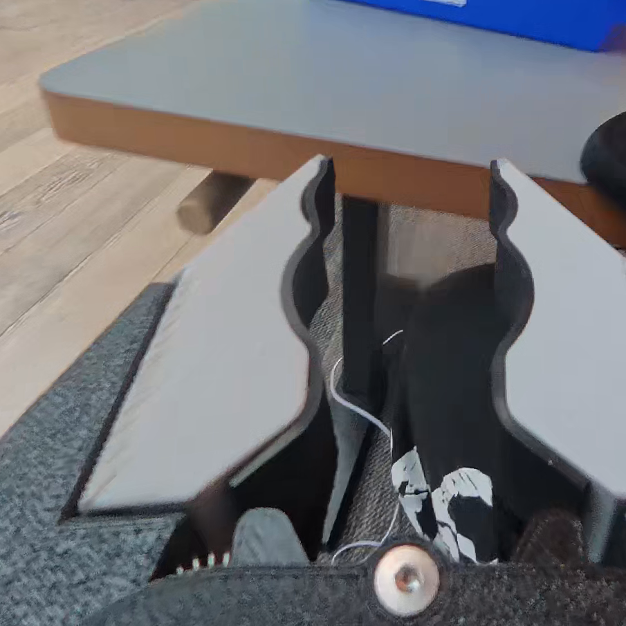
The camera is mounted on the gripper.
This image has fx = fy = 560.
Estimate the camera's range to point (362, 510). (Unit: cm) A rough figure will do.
88 cm
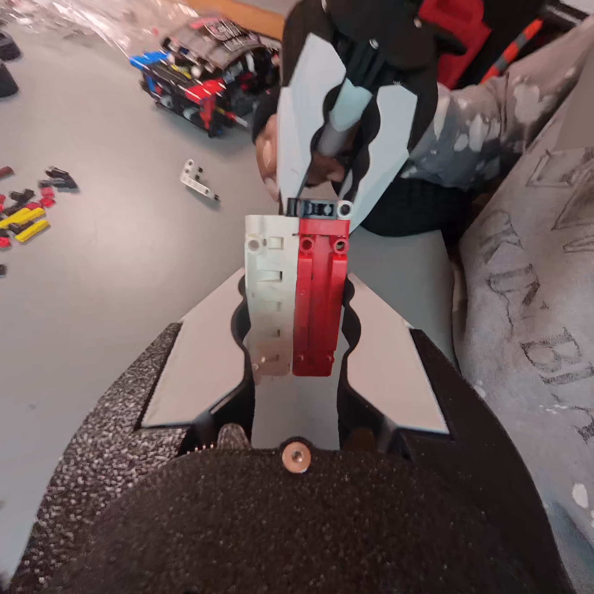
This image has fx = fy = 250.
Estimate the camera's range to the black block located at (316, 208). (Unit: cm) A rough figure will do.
11 cm
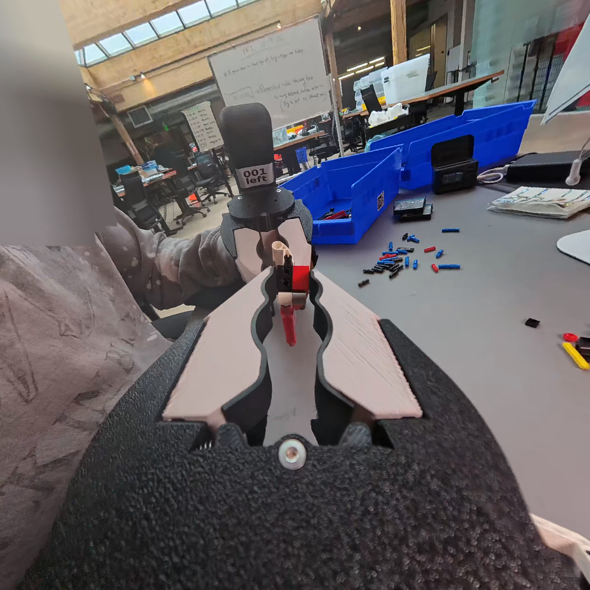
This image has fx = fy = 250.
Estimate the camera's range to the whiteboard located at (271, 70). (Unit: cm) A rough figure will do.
199 cm
